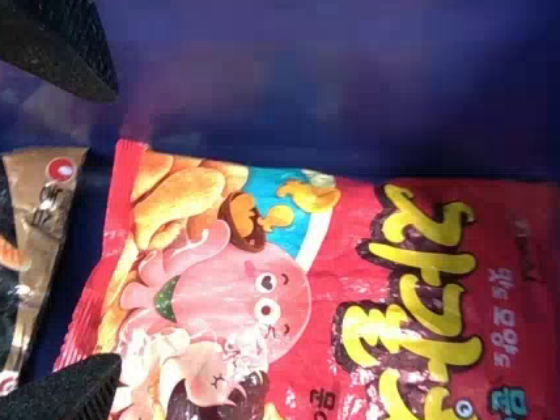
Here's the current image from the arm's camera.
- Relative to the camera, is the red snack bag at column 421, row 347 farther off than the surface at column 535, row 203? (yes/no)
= No
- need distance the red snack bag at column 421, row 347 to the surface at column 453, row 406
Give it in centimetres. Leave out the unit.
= 2.5
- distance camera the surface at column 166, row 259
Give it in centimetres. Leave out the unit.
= 22.8
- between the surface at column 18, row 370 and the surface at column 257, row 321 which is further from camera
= surface at column 18, row 370
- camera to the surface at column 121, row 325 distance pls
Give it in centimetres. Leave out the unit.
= 21.9
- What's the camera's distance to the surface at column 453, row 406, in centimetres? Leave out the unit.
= 19.1
